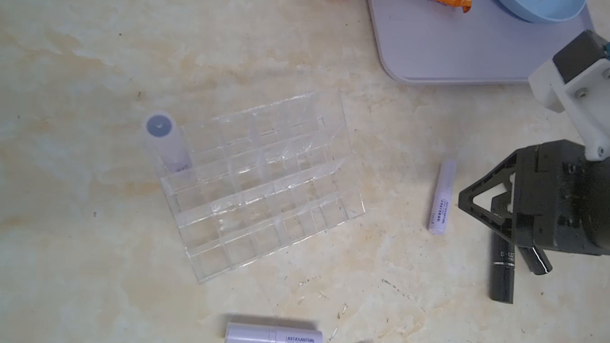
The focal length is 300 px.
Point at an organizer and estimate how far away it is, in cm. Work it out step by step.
Location: (266, 188)
Edge pixels: (172, 211), (350, 145)
Apparent size = sqrt((350 - 172)**2 + (211 - 145)**2) = 190 px
True size ~ 17.6 cm
Distance from the camera = focal length * true size / apparent size = 300 * 17.6 / 190 = 27.8 cm
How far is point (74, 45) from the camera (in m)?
0.252
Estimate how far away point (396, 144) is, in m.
0.329
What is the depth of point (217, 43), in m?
0.290
